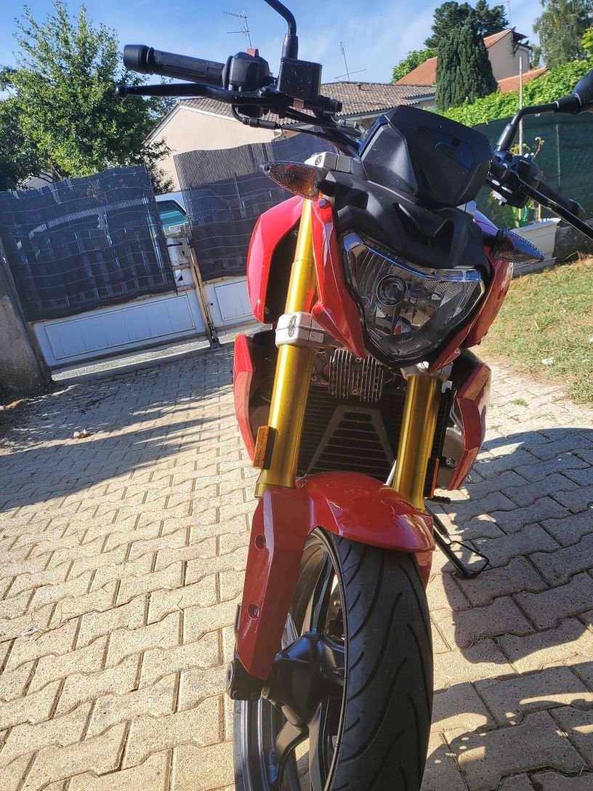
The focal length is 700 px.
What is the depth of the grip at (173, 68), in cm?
105.2
